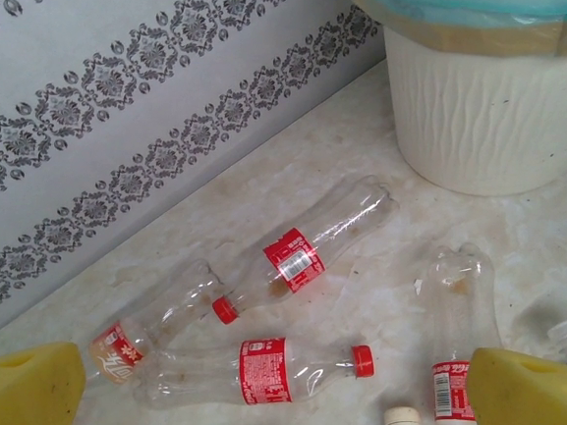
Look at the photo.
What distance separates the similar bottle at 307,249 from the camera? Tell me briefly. Around 0.42 meters.
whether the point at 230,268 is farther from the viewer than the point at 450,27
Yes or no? yes
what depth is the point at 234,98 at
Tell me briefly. About 0.55 meters from the camera.
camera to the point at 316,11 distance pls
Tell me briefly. Somewhere near 0.55 meters.
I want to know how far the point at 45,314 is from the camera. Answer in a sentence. The point at 45,314 sits about 0.53 meters away.
